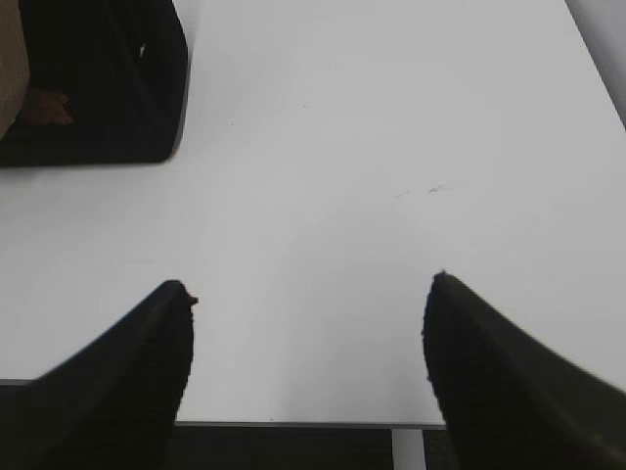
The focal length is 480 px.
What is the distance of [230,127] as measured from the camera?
0.443 meters

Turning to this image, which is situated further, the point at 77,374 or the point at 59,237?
the point at 59,237

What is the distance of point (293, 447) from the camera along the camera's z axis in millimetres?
334

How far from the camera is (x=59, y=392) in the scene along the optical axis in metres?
0.073

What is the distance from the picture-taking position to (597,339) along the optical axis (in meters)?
0.328

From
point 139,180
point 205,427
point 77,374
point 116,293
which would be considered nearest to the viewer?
point 77,374

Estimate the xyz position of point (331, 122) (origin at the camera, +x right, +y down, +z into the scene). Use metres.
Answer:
(0.014, -0.087, 0.442)

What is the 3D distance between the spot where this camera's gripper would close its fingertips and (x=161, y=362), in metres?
0.038

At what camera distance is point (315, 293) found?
13.90 inches

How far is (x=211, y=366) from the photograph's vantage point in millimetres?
328

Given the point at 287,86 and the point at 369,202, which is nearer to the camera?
the point at 369,202

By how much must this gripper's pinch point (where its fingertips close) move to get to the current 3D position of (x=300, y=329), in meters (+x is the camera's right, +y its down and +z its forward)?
(-0.009, 0.054, 0.218)

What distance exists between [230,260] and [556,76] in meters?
0.352

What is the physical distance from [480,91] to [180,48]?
29.0 centimetres

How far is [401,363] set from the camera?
324 mm

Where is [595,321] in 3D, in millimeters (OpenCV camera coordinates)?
(194, 72, 335)

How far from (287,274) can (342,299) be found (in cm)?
4.6

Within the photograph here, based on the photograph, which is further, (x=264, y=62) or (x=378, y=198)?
(x=264, y=62)

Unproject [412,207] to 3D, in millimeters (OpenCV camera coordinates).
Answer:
(79, -8, 391)

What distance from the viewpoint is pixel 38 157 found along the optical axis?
1.336 ft

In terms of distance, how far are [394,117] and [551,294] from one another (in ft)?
0.656

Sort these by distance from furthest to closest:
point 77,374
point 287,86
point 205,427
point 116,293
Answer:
point 287,86, point 116,293, point 205,427, point 77,374

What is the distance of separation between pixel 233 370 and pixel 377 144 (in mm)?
225

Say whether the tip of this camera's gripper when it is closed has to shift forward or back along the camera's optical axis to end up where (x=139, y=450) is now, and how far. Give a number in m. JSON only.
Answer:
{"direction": "back", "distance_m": 0.035}

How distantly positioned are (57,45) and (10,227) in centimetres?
15.7

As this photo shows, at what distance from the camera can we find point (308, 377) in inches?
12.65

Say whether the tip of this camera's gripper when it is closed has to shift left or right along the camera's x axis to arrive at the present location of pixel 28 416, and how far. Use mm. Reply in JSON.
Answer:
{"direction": "left", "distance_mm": 38}
